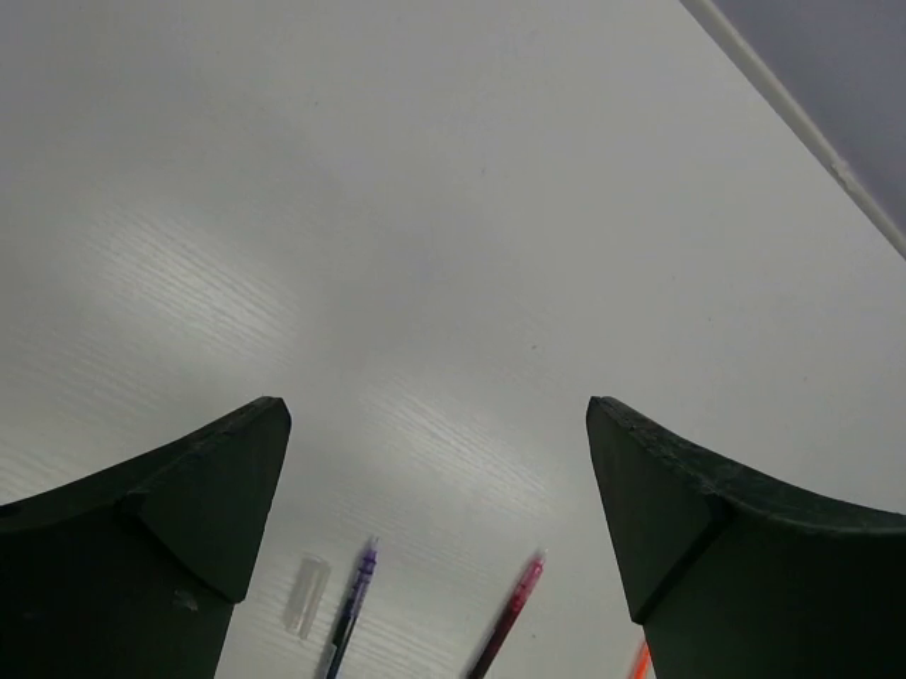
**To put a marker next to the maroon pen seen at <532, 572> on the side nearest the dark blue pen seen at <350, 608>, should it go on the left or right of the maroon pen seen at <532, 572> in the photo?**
Left.

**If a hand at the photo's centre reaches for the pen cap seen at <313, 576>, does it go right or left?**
Left.

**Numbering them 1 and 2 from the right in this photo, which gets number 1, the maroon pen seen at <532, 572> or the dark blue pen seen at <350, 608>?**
The maroon pen.

